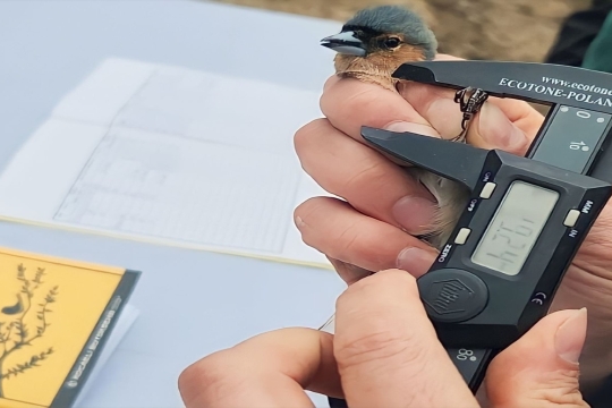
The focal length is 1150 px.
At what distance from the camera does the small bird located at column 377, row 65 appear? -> 279 mm.
